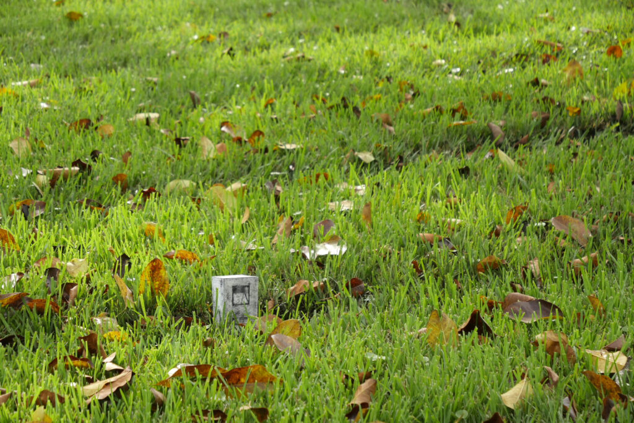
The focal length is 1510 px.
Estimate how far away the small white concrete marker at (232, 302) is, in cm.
348.0
